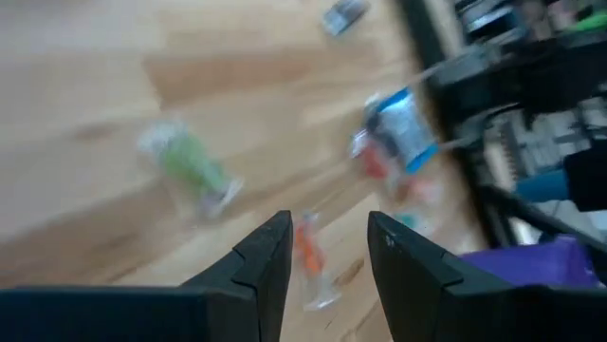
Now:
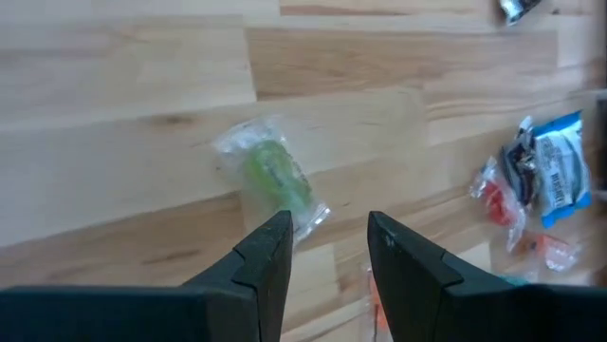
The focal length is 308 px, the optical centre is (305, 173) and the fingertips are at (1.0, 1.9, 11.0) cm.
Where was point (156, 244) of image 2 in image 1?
[98, 232]
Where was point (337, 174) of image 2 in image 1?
[240, 156]
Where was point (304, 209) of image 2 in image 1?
[221, 186]
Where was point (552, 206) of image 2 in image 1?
[409, 157]
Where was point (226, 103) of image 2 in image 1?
[137, 110]
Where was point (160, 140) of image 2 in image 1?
[86, 145]
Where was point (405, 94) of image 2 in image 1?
[279, 91]
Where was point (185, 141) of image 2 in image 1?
[108, 144]
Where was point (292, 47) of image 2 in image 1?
[181, 64]
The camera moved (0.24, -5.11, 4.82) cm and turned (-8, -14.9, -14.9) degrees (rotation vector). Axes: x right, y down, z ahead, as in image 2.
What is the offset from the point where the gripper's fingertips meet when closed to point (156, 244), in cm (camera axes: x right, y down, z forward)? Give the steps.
In image 1: (98, 232)
Lens distortion: small
With the camera's turn undone = (98, 232) rotated by (8, 14.9, 14.9) degrees = (197, 146)
Parallax in y = 146 - 244 = -98 px
Pixels from centre = 146 - 173 = -27 px
Depth = (focal length * move down - pixels from centre * move ahead) / parallax = (308 * (-5.11) - (-27) * 4.82) / (-98) = (-1573.88 - (-130.14)) / (-98) = -1443.74 / (-98) = 14.7 cm
Right of the camera = (x - centre x) * depth / focal length = (156 - 305) * 14.7 / 308 = -7.1 cm
Down from the camera = (y - centre y) * depth / focal length = (244 - 173) * 14.7 / 308 = 3.4 cm
From the fingertips = (right, down, depth) - fingertips = (-7.1, 3.4, 14.7) - (1.0, 1.9, 11.0) = (-8.1, 1.5, 3.7) cm
Between the fingers? no
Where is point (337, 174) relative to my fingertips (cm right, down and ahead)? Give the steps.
In image 1: (240, 156)
Lens distortion: small
With the camera's turn undone = (240, 156) rotated by (8, 14.9, 14.9) degrees = (332, 107)
Parallax in y = 107 - 174 = -67 px
Pixels from centre = 107 - 173 = -66 px
Depth = (focal length * move down - pixels from centre * move ahead) / parallax = (308 * (-5.11) - (-66) * 4.82) / (-67) = (-1573.88 - (-318.12)) / (-67) = -1255.76 / (-67) = 18.7 cm
Right of the camera = (x - centre x) * depth / focal length = (337 - 305) * 18.7 / 308 = 1.9 cm
Down from the camera = (y - centre y) * depth / focal length = (174 - 173) * 18.7 / 308 = 0.1 cm
From the fingertips = (right, down, depth) - fingertips = (1.9, 0.1, 18.7) - (1.0, 1.9, 11.0) = (0.9, -1.8, 7.7) cm
Between the fingers? no
